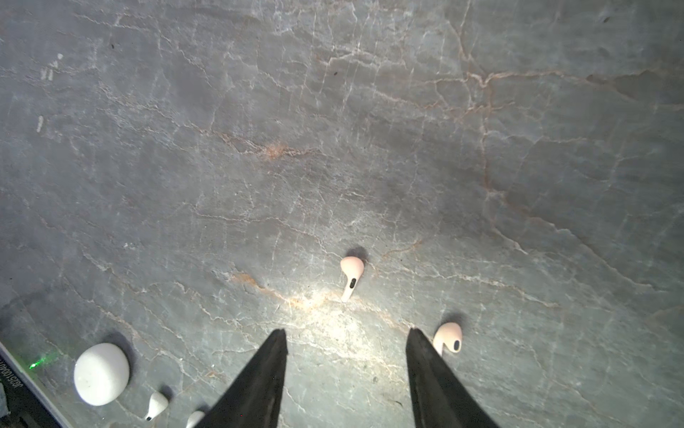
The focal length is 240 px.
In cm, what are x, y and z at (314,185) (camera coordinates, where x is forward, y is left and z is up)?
(18.0, 2.2, 1.6)

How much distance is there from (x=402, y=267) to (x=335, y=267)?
0.159ft

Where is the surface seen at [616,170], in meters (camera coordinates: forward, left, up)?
(0.137, -0.156, 0.020)

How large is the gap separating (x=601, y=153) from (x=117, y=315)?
400 mm

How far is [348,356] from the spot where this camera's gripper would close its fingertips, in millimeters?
97

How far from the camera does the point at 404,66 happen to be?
0.534ft

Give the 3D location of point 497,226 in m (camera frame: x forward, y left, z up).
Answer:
(0.152, -0.098, -0.011)

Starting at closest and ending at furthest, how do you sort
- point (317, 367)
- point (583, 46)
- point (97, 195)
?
point (583, 46), point (317, 367), point (97, 195)

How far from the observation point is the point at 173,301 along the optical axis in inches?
8.45

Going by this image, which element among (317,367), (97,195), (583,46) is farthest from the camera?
(97,195)

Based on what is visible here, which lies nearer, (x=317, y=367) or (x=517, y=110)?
(x=517, y=110)

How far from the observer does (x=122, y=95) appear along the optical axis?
223 millimetres

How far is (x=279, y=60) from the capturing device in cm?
18.4

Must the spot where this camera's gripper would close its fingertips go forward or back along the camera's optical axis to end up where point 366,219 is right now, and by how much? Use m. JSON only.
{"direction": "forward", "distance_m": 0.076}

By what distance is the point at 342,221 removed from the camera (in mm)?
176

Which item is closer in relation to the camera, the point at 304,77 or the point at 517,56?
the point at 517,56

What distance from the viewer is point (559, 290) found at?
145 mm

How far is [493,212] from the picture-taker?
152mm

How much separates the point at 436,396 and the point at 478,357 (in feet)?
0.376

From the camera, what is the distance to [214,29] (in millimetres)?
198

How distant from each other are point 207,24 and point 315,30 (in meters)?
0.097

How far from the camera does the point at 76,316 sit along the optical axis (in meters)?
0.245

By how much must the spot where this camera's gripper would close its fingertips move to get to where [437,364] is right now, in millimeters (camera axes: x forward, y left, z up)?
(-20, -29, 5)

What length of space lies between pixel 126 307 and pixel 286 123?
0.226 metres

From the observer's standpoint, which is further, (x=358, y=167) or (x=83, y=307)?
(x=83, y=307)

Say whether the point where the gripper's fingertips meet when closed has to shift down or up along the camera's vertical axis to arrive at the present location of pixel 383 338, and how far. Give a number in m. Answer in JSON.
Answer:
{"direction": "down", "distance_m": 0.036}
